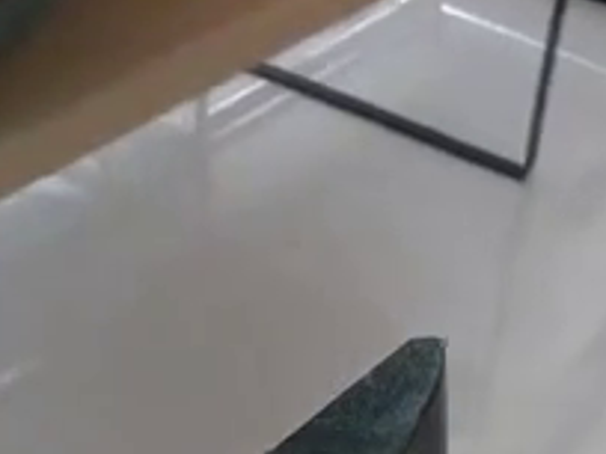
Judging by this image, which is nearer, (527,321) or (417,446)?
(417,446)

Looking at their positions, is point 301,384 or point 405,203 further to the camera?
point 405,203

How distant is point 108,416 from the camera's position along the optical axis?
0.340m

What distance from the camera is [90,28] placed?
0.769ft

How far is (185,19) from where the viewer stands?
24.3cm

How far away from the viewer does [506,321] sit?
1.248 feet

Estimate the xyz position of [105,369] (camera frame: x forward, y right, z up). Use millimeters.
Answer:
(357, -67, -50)

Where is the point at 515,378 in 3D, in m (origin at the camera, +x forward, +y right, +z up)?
(0.355, 0.080, -0.057)

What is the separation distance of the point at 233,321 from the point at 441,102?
0.687 ft

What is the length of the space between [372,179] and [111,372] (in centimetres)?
16.4

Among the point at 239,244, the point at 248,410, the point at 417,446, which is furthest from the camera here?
the point at 239,244

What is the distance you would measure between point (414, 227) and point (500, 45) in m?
0.207

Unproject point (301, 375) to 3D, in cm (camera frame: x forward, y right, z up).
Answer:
(35.6, 0.1, -5.4)

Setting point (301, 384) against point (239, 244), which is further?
point (239, 244)

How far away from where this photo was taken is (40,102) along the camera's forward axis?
21.1cm

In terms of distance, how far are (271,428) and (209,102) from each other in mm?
228

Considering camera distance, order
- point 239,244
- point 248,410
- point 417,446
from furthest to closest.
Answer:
point 239,244
point 248,410
point 417,446

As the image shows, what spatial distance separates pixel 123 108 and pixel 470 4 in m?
0.463

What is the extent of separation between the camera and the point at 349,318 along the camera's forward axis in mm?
381

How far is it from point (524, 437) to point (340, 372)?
0.235 ft

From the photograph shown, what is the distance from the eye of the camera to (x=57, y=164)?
211 millimetres

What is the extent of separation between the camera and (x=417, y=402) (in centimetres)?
8.6

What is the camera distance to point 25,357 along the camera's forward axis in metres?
0.363
